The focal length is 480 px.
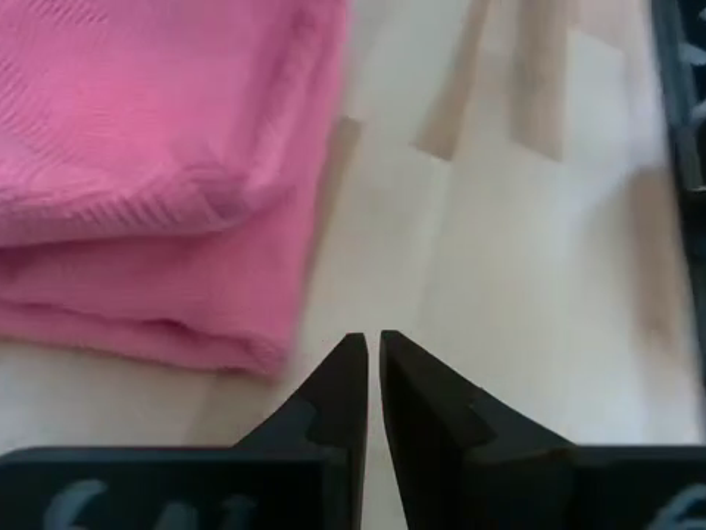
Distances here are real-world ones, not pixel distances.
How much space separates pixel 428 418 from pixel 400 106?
14.3 cm

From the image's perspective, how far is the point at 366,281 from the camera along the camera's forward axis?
0.139m

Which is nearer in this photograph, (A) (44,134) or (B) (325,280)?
(A) (44,134)

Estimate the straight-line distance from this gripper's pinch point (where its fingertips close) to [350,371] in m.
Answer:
0.028

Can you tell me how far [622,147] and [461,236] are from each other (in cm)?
11.2

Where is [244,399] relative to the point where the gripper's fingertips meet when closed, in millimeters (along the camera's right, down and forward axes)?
(-30, 12, 2)

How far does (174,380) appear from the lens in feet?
0.356

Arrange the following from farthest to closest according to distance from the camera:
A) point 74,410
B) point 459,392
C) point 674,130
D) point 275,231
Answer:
point 674,130
point 275,231
point 74,410
point 459,392

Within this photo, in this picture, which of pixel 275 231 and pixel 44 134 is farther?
pixel 275 231

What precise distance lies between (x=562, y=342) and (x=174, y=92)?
0.132m

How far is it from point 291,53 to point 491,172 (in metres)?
0.086

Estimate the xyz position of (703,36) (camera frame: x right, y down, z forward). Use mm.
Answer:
(374, -245, 529)

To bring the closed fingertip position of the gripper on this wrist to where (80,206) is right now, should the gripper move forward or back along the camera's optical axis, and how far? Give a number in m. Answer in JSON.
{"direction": "back", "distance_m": 0.027}

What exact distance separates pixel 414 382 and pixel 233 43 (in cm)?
10.1

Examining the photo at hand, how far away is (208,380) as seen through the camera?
0.364 feet

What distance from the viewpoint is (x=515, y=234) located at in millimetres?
169

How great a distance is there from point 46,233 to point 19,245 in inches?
0.61

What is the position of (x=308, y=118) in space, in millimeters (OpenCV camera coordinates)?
(-13, -43, 139)

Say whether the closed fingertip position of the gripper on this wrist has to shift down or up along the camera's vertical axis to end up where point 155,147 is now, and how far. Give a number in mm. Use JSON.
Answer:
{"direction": "up", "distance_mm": 45}

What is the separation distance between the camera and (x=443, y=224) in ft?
0.528

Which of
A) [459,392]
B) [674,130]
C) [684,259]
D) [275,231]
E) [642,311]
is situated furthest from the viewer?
[674,130]

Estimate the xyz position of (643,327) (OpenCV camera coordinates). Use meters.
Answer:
(0.098, 0.021, 0.166)

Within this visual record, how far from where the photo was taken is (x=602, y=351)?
0.155 metres

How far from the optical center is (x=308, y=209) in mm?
132

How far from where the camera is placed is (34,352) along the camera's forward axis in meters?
0.101

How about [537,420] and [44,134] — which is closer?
[44,134]

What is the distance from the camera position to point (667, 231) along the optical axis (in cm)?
19.8
